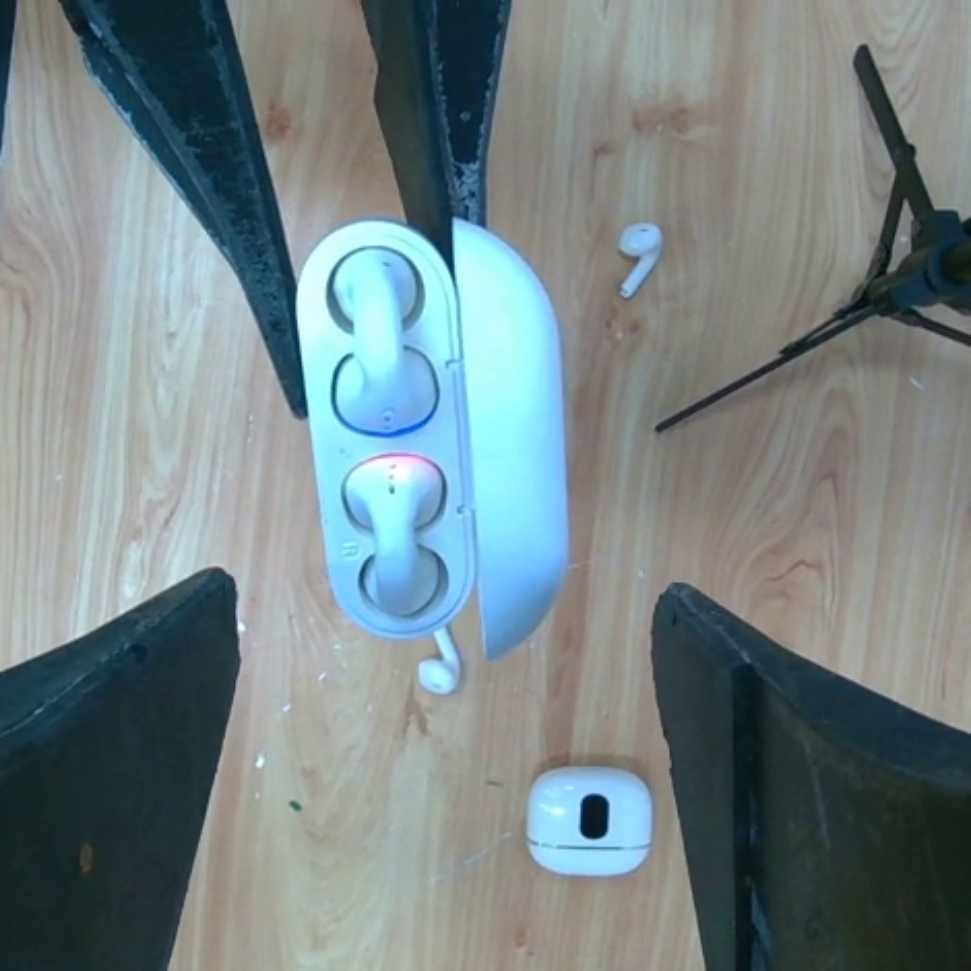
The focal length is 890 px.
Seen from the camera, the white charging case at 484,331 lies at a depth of 0.120 metres.
